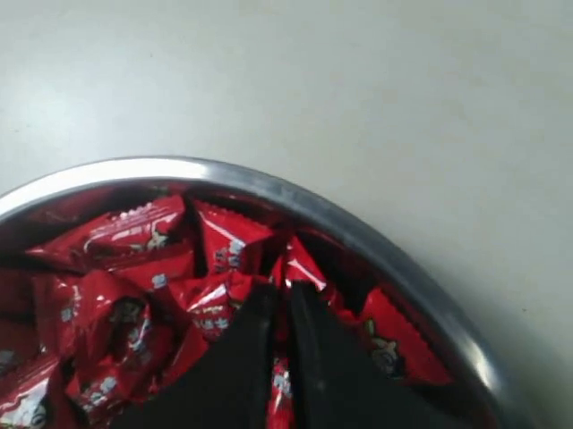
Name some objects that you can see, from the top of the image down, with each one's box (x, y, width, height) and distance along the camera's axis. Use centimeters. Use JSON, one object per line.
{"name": "silver metal bowl", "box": [0, 158, 534, 270], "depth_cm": 11.1}
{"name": "red candy wrapper", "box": [27, 196, 158, 75], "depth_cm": 14.1}
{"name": "red candy wrapper", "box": [195, 201, 77, 73], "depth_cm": 13.7}
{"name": "red candy wrapper", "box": [272, 237, 55, 54], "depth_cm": 13.6}
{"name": "red candy wrapper", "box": [112, 306, 61, 80], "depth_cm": 13.7}
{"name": "red candy wrapper", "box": [0, 354, 78, 75], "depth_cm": 13.9}
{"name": "red candy wrapper", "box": [266, 357, 29, 72], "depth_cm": 12.9}
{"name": "red candy wrapper", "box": [65, 359, 64, 66], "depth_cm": 14.0}

